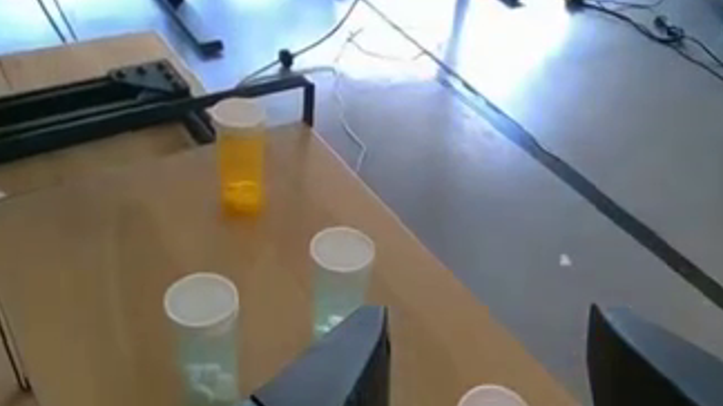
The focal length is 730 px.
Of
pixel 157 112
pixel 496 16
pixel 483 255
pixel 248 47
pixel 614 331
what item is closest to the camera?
pixel 614 331

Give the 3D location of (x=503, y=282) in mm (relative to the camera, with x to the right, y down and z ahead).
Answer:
(343, 190, 1714)

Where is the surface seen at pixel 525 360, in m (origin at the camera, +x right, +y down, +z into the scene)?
(0.078, 0.074, 0.335)

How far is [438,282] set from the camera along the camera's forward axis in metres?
0.370

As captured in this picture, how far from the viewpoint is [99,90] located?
2.329 ft

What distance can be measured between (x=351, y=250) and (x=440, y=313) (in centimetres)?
8.1

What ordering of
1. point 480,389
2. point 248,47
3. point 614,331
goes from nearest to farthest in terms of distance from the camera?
1. point 614,331
2. point 480,389
3. point 248,47

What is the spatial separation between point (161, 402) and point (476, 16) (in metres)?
2.655

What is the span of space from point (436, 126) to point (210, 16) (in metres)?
0.944

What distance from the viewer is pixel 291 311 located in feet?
1.142

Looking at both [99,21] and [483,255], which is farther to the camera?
[99,21]

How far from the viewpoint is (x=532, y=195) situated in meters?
1.977

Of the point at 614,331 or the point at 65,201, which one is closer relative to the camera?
the point at 614,331

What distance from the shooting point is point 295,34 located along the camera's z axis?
255.2 cm

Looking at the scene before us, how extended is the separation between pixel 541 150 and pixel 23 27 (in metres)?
1.711

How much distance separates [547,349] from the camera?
5.140 ft

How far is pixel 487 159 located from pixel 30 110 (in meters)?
1.557

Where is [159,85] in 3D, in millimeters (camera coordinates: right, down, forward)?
(-191, -112, 714)

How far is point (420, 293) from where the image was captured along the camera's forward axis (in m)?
0.363

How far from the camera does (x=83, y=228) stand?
379mm

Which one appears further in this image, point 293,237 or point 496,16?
point 496,16

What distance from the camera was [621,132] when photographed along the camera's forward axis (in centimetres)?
225.2
